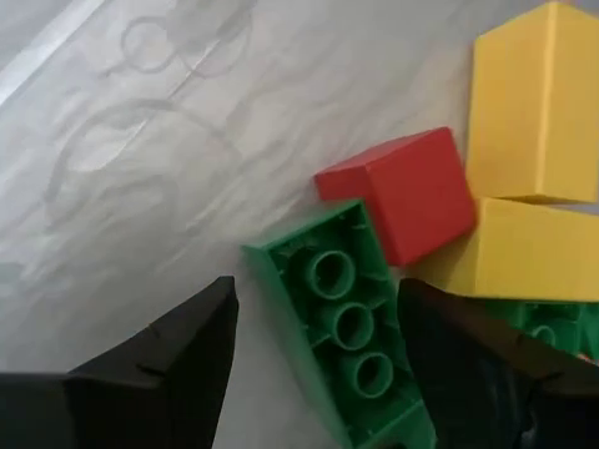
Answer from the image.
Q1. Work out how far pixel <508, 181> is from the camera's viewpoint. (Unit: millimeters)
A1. 138 millimeters

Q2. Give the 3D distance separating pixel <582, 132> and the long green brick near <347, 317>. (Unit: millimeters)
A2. 99 millimeters

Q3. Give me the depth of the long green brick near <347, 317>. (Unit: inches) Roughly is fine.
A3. 4 inches

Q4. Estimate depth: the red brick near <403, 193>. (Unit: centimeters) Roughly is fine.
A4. 11 centimeters

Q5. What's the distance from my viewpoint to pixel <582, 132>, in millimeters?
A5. 137 millimeters

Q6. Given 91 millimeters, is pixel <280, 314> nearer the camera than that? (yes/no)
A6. no

